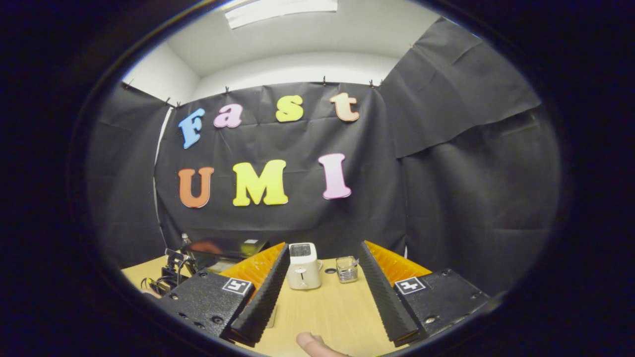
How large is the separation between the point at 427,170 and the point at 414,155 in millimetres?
145

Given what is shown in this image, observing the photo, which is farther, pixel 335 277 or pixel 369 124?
pixel 369 124

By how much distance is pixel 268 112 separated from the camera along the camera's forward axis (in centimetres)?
101.8

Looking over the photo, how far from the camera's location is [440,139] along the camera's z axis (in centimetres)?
56.9

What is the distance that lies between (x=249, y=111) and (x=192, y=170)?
65.5 cm

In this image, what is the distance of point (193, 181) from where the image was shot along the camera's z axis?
86.5 cm

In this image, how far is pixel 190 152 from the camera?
871 millimetres

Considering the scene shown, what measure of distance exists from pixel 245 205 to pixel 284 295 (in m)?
0.669

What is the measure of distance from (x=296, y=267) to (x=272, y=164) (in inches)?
28.48

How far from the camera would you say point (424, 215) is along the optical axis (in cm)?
73.1

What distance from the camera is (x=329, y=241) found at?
92.6 cm

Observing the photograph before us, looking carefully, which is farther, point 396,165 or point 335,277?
point 396,165

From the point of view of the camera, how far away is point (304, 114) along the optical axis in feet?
3.410

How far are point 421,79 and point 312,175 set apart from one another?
0.953 meters

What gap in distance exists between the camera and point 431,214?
674 mm

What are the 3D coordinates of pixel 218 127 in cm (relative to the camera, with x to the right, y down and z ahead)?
(-78.0, -47.6, 96.6)

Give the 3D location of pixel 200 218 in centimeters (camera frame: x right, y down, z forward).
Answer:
(-82.1, 28.4, 84.0)

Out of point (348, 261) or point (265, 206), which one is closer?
point (348, 261)

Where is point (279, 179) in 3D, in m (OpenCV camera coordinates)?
(-0.255, -0.016, 0.971)

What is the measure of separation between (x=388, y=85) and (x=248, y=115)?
1090 millimetres

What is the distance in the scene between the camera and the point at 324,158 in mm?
994
